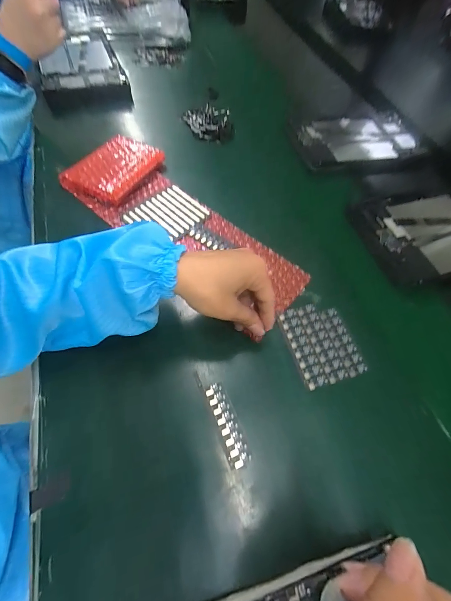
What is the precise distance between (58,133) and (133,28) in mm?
367

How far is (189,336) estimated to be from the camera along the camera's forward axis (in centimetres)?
38.9

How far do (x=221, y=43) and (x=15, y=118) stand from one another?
90.5 cm

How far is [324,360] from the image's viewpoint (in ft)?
1.071

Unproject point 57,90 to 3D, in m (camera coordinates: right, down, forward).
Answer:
(-0.301, -0.377, 0.525)

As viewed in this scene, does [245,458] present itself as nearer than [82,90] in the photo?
Yes

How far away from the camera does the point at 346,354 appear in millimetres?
332

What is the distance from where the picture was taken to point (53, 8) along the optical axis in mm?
431

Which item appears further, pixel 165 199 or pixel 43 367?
pixel 165 199

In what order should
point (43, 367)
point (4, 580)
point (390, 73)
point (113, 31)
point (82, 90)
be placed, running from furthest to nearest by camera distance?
point (390, 73)
point (113, 31)
point (82, 90)
point (43, 367)
point (4, 580)

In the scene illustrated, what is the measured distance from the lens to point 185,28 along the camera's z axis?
68.4cm

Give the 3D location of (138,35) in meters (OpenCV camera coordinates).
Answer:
(-0.205, -0.624, 0.690)

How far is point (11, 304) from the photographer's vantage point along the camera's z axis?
261mm

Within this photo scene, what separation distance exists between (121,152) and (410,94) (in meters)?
1.065

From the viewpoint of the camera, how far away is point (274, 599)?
0.697ft

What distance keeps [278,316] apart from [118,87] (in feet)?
1.766

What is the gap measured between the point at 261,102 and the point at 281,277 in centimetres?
95.1

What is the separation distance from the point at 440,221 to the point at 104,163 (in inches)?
19.98

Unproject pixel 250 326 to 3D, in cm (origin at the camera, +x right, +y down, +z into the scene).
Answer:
(2.6, 2.7, 30.1)

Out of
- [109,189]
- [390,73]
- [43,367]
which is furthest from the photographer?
[390,73]

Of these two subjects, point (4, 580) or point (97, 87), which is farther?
point (97, 87)

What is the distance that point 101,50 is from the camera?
0.605 metres

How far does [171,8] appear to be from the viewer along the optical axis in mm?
689
